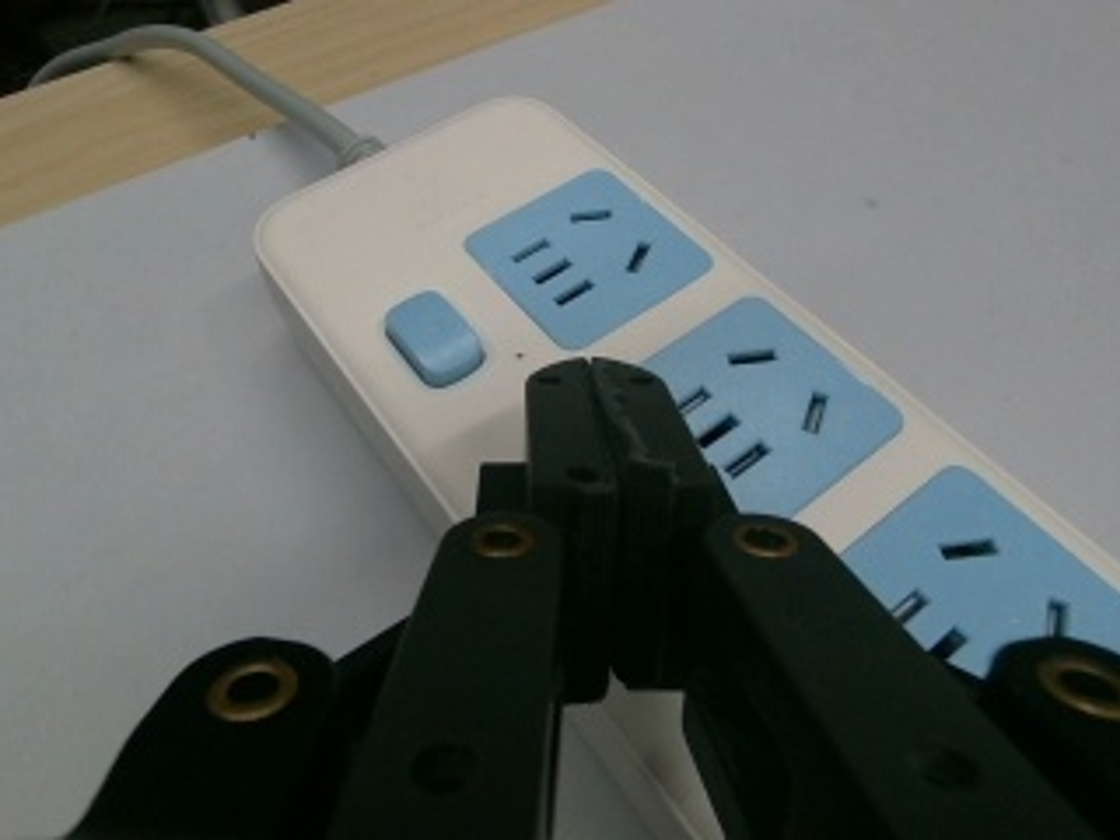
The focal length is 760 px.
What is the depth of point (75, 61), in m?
0.273
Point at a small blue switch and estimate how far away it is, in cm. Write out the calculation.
Location: (435, 341)
Edge pixels: (406, 361), (461, 317)
Span in the image = √((461 - 406)² + (361 - 317)²) = 70 px
True span ≈ 1.2 cm
Depth = focal length · true span / span in the image = 760 · 1.2 / 70 = 13.0 cm
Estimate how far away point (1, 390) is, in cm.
16.4
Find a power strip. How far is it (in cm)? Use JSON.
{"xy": [488, 253], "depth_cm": 13.9}
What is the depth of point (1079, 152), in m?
0.189
